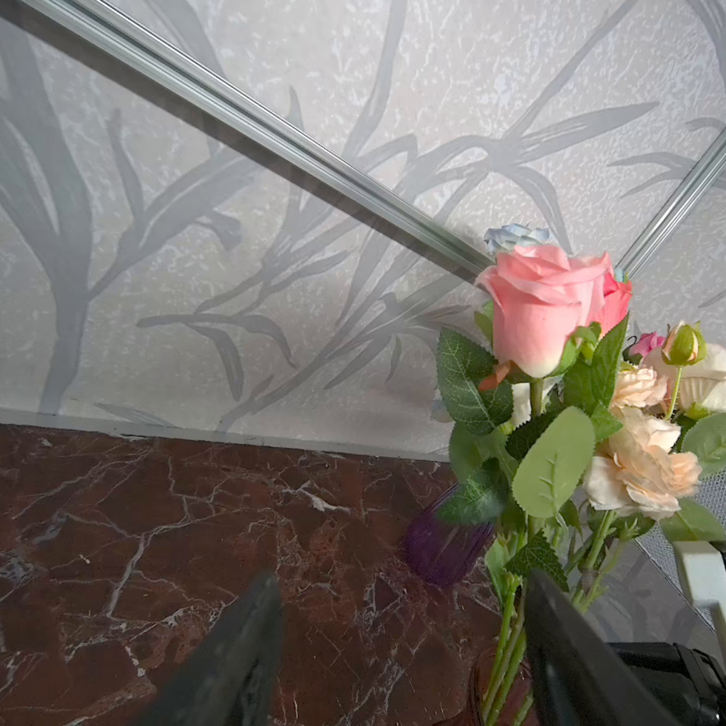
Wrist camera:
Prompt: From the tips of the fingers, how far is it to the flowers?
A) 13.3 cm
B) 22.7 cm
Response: A)

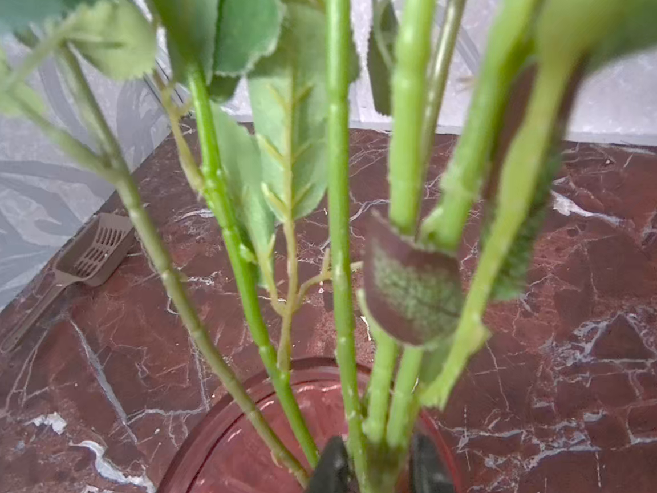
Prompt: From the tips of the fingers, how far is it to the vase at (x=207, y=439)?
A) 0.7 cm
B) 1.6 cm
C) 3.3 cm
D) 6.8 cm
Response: D)

